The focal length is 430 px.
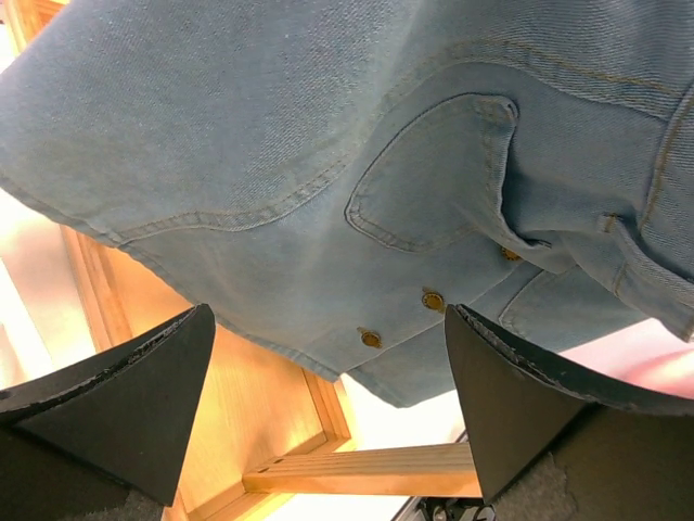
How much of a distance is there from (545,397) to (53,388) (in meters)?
0.091

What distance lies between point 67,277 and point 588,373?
441 millimetres

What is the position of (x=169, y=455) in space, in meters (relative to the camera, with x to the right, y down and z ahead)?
(-0.046, 0.050, 0.112)

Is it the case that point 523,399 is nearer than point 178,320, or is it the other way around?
point 523,399

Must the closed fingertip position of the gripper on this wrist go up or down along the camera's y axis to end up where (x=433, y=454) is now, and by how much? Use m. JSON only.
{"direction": "down", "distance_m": 0.116}

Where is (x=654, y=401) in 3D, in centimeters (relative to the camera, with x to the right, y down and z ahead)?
(5.0, 2.2, 6.8)

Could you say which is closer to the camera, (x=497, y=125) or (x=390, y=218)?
(x=497, y=125)

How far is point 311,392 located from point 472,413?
445mm

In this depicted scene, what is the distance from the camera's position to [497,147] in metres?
0.175

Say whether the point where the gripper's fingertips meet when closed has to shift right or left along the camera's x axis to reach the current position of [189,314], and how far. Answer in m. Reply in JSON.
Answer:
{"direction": "left", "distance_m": 0.043}

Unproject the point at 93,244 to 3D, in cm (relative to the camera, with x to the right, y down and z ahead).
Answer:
(-22.6, -1.9, 38.2)

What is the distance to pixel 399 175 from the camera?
0.658ft

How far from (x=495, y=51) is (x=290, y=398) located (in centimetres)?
45.9

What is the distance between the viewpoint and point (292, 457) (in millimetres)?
447

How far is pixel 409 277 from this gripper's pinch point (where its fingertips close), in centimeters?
13.3

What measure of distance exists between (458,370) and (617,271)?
10.2cm

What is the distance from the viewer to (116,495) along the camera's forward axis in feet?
0.284

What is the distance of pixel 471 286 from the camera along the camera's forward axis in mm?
270

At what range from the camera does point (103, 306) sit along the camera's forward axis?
0.379 m

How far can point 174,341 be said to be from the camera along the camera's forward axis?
0.116m

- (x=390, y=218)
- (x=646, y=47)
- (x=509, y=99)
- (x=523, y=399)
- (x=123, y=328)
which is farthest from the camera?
(x=123, y=328)

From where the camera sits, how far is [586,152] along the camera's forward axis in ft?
0.514

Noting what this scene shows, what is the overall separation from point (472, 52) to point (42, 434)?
0.158 m

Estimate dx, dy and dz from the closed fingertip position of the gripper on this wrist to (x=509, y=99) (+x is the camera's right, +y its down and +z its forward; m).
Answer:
(0.066, -0.079, 0.009)

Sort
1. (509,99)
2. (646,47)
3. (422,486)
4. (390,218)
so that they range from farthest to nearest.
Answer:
1. (422,486)
2. (390,218)
3. (509,99)
4. (646,47)

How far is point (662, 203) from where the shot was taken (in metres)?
0.150

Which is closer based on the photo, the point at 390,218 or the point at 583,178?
the point at 583,178
